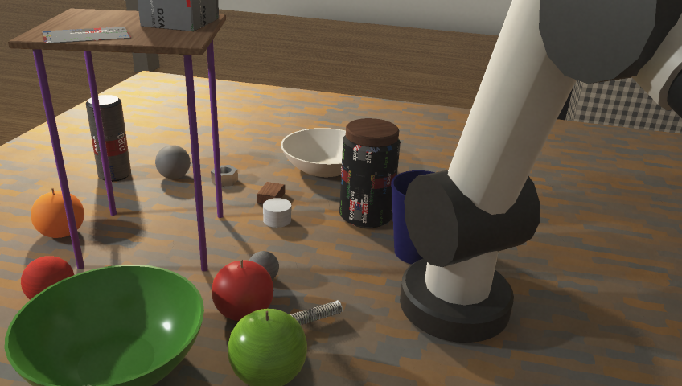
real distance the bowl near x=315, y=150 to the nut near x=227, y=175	19.3 centimetres
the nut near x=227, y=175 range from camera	96.7 centimetres
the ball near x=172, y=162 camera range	95.5 centimetres
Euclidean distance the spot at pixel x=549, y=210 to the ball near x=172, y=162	61.8 centimetres
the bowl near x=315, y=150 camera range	108.9 centimetres
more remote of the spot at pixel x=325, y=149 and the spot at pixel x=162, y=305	The spot at pixel x=325, y=149
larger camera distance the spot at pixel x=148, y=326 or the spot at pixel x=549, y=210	The spot at pixel x=549, y=210
